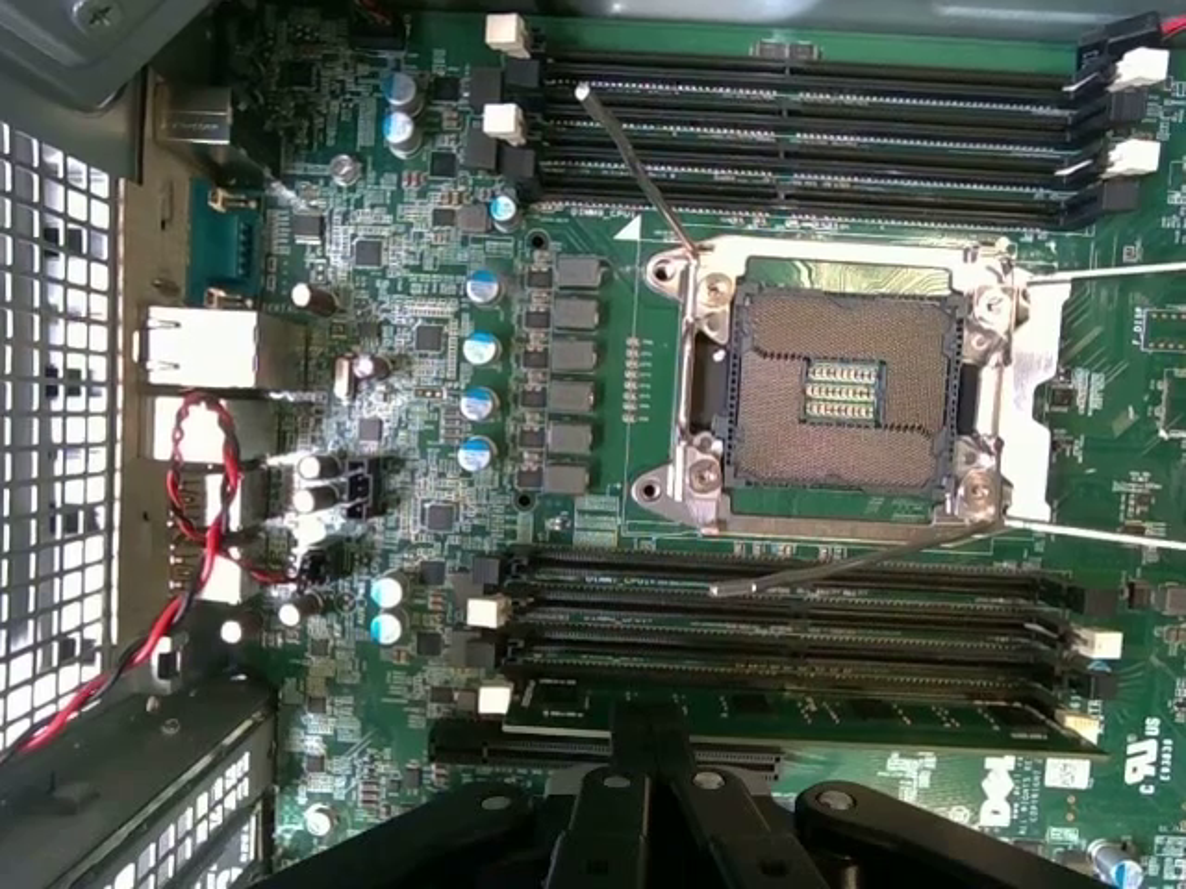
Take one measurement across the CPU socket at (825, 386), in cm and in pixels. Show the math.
True span ≈ 8.6 cm
Edge pixels: (678, 379), (1032, 396)
Span in pixels = √((1032 - 678)² + (396 - 379)²) = 354 px
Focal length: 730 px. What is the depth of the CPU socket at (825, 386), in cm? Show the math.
Distance from the camera = focal length × true span / span in pixels = 730 × 8.6 / 354 = 17.7 cm
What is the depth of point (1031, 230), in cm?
18.4
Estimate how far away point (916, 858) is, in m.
0.087
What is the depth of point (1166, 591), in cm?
18.7
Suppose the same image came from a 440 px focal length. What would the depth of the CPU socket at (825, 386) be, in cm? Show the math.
Distance from the camera = focal length × true span / span in pixels = 440 × 8.6 / 354 = 10.7 cm
